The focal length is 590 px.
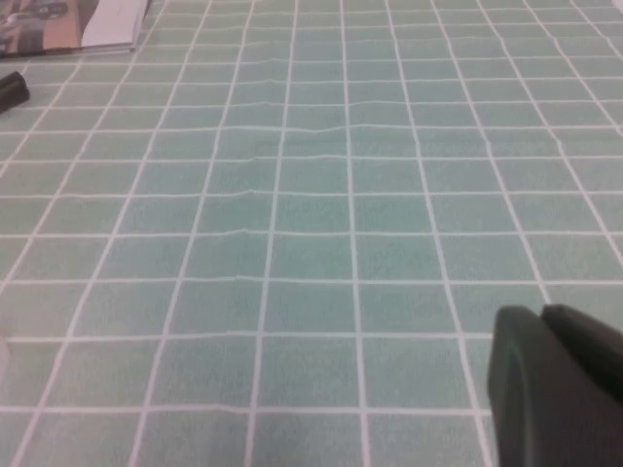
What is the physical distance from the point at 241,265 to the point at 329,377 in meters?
0.091

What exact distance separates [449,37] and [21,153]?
1.268ft

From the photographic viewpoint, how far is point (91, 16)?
1.974 feet

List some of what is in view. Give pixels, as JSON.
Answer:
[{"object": "black cap", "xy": [9, 89]}]

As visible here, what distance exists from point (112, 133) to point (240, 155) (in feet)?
0.346

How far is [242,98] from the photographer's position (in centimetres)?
48.3

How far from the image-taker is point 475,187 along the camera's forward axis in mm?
378

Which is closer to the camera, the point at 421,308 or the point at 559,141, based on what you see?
the point at 421,308

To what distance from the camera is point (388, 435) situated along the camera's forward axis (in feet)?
0.817

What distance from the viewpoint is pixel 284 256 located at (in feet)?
1.102

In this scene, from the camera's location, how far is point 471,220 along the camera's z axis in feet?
1.160

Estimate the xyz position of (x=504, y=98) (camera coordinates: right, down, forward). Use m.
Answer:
(0.157, -0.111, 0.465)

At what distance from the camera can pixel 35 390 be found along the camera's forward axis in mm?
273

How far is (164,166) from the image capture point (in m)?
0.410

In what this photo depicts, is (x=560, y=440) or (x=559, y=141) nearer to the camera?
(x=560, y=440)

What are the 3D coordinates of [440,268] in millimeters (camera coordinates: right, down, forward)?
(75, 15, 324)

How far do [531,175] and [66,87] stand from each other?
38.2 centimetres

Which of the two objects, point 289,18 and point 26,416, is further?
point 289,18
